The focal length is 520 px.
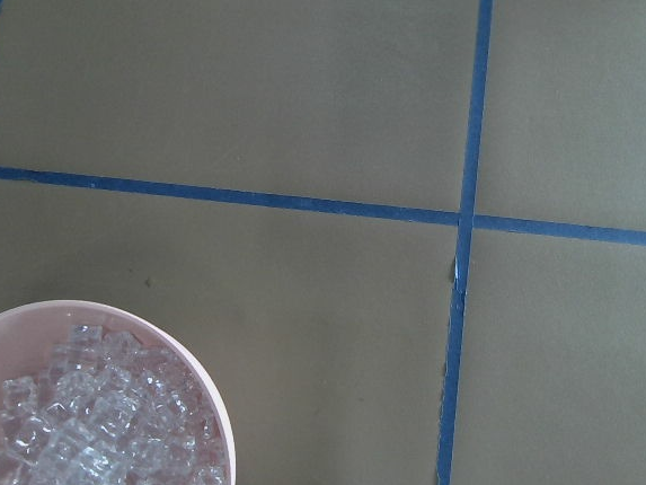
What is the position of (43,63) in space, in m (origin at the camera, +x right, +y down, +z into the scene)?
(-0.230, -0.147, 0.434)

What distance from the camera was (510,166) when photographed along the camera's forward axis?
1.297ft

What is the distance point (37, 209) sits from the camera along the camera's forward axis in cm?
41.7

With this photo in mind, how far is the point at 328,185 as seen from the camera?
40.3cm

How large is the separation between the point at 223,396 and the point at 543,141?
308 mm

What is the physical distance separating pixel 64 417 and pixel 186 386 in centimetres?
8.4

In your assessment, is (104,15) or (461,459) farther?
(104,15)

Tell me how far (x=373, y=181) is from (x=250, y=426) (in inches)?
8.09

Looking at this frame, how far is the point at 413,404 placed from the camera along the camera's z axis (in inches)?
14.81

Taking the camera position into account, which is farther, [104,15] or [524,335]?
[104,15]

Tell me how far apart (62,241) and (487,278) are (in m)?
0.329

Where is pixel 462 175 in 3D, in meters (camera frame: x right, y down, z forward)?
(0.107, -0.051, 0.397)

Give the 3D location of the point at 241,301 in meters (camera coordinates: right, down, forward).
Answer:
(-0.061, 0.045, 0.395)

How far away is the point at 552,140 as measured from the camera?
39.6 centimetres

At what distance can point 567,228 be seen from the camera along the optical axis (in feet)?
1.265

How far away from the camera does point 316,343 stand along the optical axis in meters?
0.387

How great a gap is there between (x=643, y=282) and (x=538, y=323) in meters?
0.082

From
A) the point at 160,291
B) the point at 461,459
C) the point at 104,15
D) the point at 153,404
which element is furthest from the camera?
the point at 104,15

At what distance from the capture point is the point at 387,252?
0.393 metres

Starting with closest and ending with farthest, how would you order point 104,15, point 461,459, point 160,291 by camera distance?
point 461,459
point 160,291
point 104,15

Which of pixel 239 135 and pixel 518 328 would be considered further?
pixel 239 135

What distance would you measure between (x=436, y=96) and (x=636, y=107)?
0.151 meters

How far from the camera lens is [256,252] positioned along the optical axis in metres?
0.400
